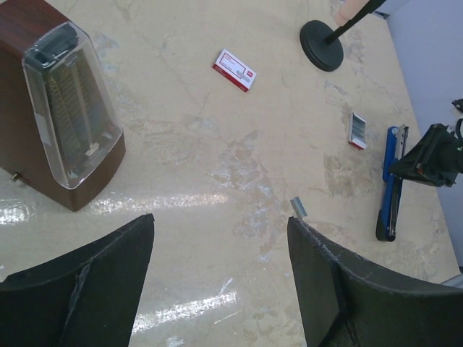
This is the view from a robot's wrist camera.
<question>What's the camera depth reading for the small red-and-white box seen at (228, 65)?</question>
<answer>approx. 45.0 cm</answer>
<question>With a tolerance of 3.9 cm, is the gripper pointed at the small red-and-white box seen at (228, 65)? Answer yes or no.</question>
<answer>no</answer>
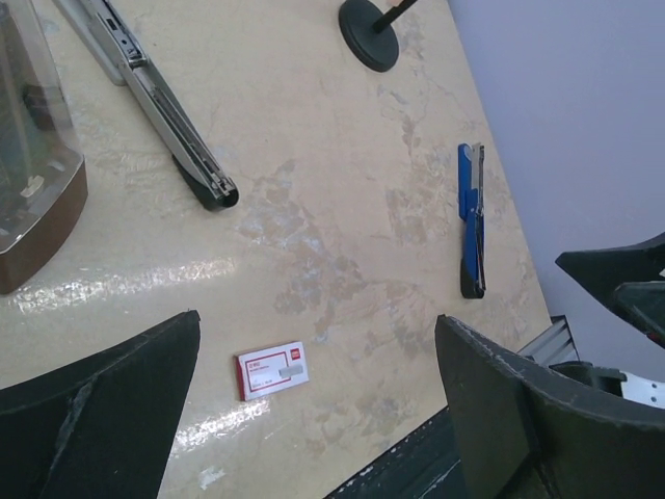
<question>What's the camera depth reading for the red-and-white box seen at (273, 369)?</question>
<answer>approx. 36.5 cm</answer>
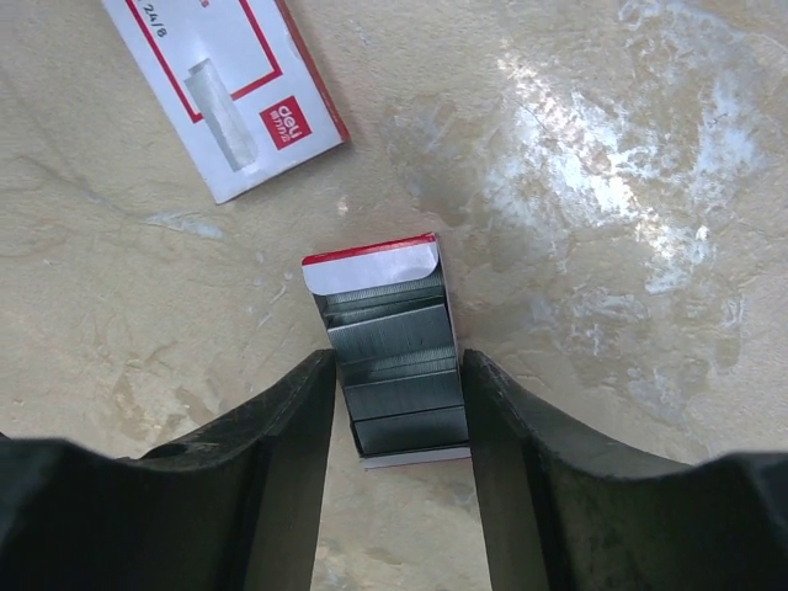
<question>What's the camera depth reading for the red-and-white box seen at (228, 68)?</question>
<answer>approx. 11.7 cm</answer>
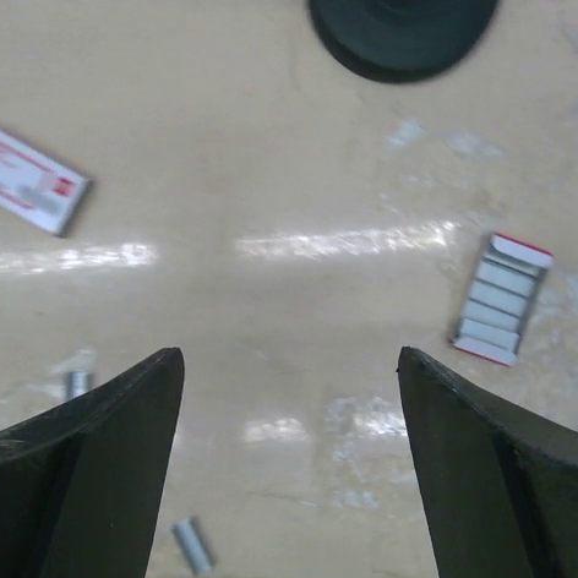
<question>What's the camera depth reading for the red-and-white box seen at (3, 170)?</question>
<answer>approx. 28.2 cm</answer>
